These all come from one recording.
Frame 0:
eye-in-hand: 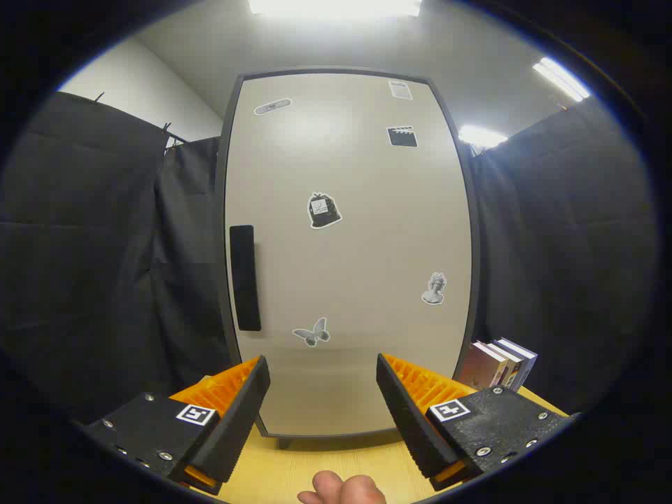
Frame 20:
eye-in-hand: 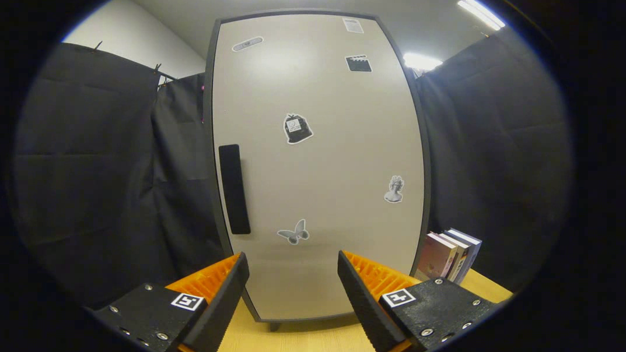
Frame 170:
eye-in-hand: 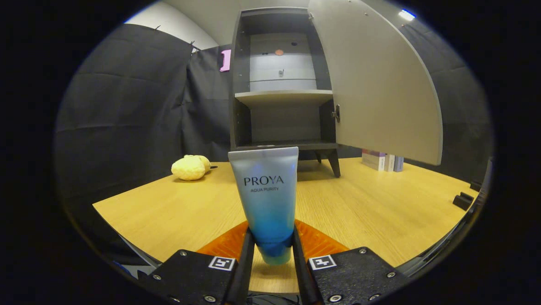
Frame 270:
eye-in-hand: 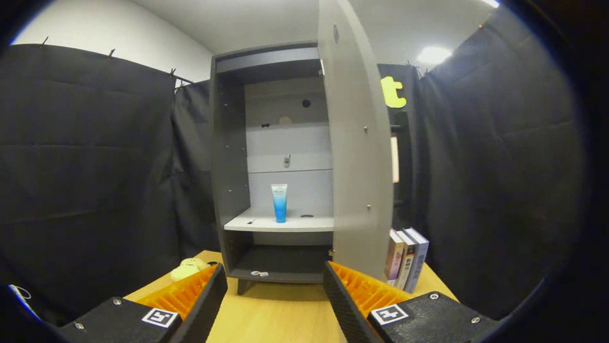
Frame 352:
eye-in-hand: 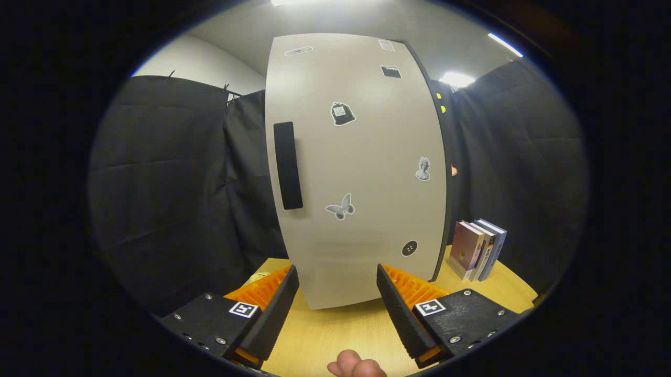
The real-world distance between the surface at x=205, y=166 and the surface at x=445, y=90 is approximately 1.841 m.
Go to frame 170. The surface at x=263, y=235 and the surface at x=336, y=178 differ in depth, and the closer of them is the surface at x=263, y=235.
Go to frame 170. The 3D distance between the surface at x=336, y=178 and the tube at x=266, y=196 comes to 0.458 m.
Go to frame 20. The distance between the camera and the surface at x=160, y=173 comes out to 0.869 m.
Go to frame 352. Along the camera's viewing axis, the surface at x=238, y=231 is 0.915 m out.
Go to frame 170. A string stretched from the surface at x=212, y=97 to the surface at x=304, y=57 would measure 0.725 m.
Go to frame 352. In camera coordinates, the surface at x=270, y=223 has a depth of 0.954 m.
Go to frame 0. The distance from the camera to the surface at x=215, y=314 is 0.910 m.
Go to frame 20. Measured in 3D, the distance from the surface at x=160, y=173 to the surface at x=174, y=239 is 0.463 m.
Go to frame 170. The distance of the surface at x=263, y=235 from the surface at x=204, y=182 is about 0.485 m.
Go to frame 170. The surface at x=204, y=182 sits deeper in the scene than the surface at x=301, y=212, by 0.249 m.
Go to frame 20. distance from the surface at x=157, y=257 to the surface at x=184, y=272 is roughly 0.195 m
